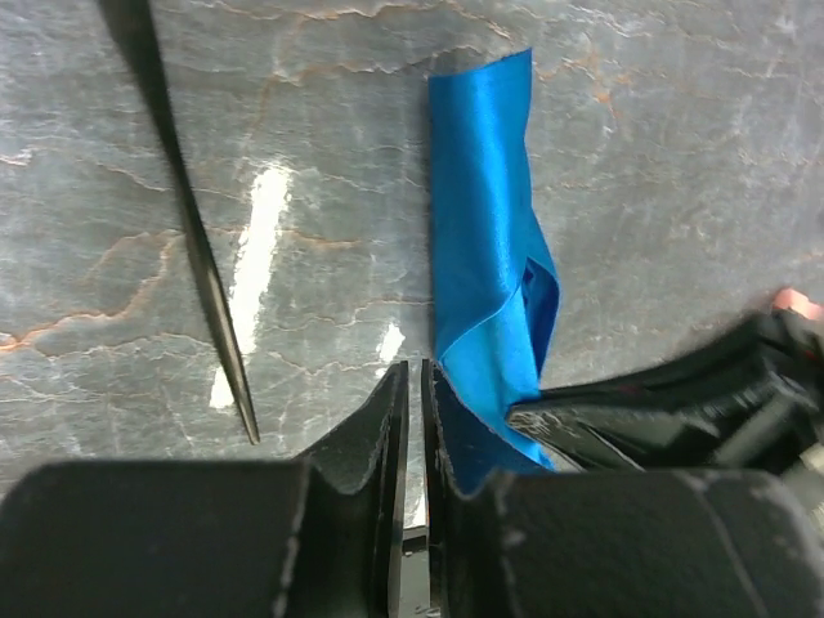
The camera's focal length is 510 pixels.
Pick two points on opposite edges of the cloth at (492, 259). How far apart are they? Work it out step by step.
Physical size ≈ 5.6 cm
Opposite edges: (432, 262), (551, 258)
Size in the image = √((551 − 432)² + (262 − 258)²) = 119 px
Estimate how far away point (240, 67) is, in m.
0.183
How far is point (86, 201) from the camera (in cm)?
17.4
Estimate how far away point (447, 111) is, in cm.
18.4
